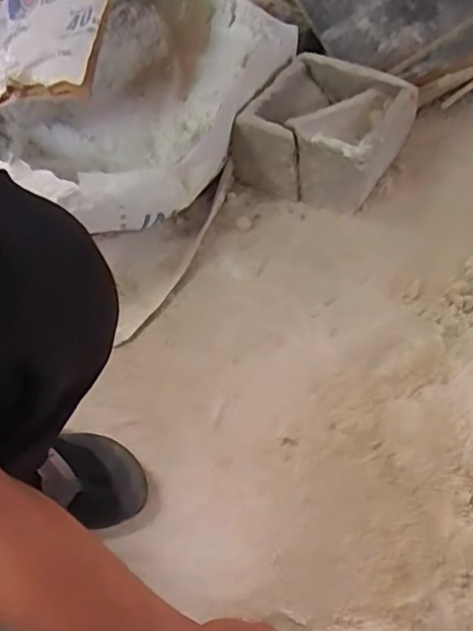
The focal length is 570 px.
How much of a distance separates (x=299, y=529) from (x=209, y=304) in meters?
0.305

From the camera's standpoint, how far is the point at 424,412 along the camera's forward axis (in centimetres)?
65.4

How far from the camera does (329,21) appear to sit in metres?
0.983

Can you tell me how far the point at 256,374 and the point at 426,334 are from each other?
0.735ft

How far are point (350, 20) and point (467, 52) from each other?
0.183 m

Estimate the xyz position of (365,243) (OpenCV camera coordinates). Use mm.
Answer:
(171, -91, 782)

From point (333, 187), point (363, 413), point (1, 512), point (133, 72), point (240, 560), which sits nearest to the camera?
point (1, 512)

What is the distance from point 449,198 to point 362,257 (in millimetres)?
220

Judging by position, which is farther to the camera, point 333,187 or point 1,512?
point 333,187

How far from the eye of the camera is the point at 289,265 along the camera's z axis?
77.2 cm

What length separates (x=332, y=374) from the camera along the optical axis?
688 millimetres

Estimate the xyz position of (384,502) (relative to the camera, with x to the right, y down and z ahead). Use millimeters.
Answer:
(162, 204, 602)

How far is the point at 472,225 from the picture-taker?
3.046ft

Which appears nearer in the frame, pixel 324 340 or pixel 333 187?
pixel 324 340

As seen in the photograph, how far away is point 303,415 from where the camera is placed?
2.159 ft

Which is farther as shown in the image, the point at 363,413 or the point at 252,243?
the point at 252,243

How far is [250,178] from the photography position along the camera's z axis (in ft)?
2.772

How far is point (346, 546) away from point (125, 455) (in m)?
0.262

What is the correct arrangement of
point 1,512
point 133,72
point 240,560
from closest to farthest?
point 1,512 → point 240,560 → point 133,72

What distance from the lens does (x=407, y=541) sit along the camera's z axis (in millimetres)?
577

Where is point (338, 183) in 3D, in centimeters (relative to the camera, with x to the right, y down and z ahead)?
(13.6, -17.1, 80.1)

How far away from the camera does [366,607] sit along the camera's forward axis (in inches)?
21.35

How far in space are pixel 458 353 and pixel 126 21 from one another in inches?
27.60
